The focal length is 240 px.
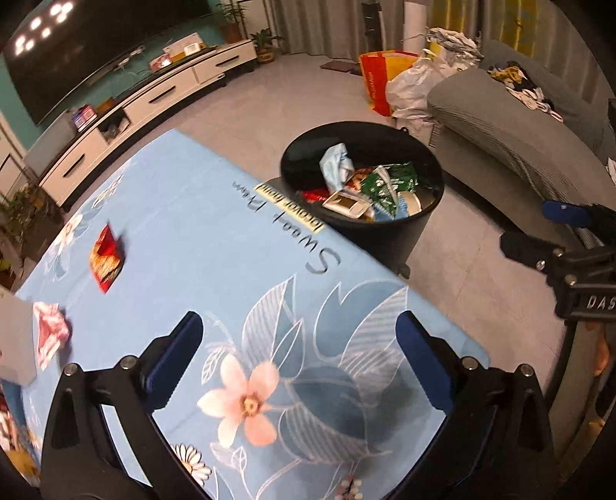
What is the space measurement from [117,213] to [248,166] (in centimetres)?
71.7

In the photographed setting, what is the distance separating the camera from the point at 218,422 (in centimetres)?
16.7

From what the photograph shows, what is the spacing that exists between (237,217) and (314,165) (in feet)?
0.57

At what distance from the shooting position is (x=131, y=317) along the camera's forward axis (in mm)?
230

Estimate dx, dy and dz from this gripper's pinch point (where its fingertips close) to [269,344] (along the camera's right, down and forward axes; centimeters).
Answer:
(-2.6, 5.4, 7.2)

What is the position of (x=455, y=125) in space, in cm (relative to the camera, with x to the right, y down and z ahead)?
(44.4, -34.2, 49.4)

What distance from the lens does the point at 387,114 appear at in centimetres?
105.4

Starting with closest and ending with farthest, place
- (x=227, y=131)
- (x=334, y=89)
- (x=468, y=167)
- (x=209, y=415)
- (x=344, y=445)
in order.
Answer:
(x=344, y=445) < (x=209, y=415) < (x=468, y=167) < (x=227, y=131) < (x=334, y=89)

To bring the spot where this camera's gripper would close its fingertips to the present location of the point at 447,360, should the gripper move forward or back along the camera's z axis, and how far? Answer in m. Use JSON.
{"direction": "back", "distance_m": 0.065}

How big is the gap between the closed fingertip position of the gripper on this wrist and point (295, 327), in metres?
0.09

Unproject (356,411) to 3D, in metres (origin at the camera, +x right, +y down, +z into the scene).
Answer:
(0.050, 0.141, 0.163)

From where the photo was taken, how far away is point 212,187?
31.5 centimetres

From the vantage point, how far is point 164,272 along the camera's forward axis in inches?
10.08

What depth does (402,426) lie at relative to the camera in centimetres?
14.8

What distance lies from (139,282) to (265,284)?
0.17 metres

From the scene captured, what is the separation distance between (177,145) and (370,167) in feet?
1.23

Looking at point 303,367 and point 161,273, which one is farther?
point 161,273

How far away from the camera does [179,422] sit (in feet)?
0.55

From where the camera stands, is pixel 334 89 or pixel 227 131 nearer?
pixel 227 131

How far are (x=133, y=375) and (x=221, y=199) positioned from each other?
26.9 centimetres

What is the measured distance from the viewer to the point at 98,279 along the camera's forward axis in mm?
251

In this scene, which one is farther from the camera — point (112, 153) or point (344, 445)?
point (112, 153)

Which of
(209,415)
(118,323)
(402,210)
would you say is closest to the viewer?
(209,415)

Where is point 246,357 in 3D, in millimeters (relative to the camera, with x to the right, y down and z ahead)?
(-48, 102, 199)

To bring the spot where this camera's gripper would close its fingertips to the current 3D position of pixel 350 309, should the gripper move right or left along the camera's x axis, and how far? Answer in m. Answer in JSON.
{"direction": "right", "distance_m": 0.049}

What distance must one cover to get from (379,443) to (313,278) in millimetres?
174

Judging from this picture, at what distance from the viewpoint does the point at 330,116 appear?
1112mm
